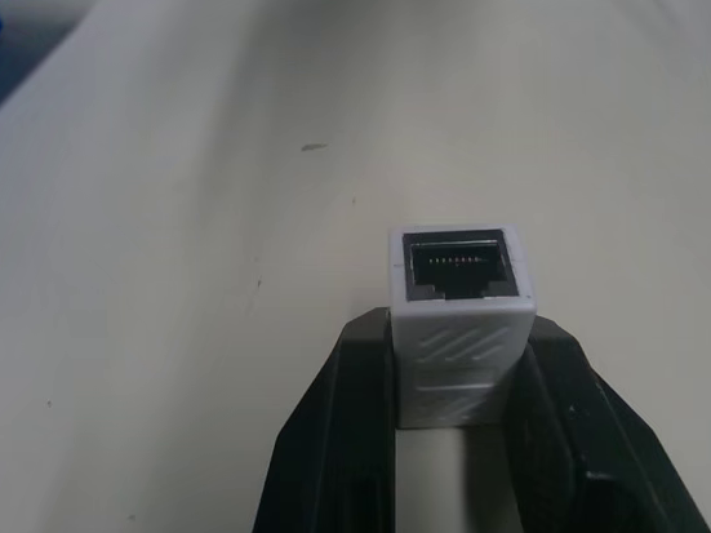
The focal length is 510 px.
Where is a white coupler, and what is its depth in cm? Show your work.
Position in the image: (458, 315)
Endpoints: (393, 328), (532, 324)
Size in the image = sqrt((532 - 393)**2 + (328 - 324)**2) = 139 px
Physical size ~ 2.0 cm
Depth = focal length * physical size / size in the image = 510 * 2.0 / 139 = 7.3 cm
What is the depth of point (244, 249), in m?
0.119
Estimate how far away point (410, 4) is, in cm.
19.3
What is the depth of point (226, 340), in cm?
10.4
